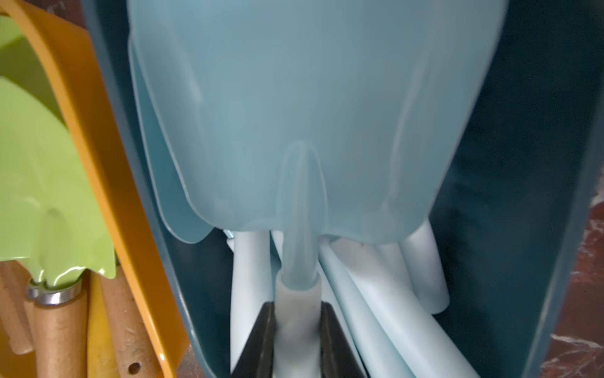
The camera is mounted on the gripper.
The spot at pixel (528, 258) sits 7.5 cm from the camera.
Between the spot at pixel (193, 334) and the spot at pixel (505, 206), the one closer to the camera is the spot at pixel (505, 206).
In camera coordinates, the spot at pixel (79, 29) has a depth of 9.5 cm.
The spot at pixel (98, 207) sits 10.0 cm from the camera.
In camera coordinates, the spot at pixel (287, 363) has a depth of 7.9 cm.
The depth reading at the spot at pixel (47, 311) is 13.0 cm.
